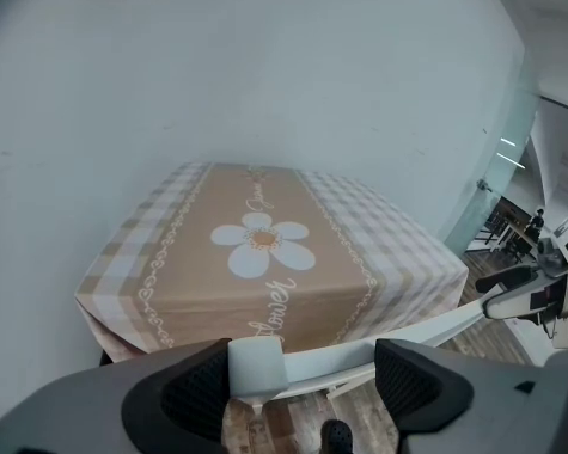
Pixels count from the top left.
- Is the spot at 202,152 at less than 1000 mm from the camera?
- Yes.
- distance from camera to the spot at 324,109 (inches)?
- 27.7 in.
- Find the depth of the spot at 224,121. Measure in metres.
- 0.657 m.
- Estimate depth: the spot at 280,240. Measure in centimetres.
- 31.0 cm.
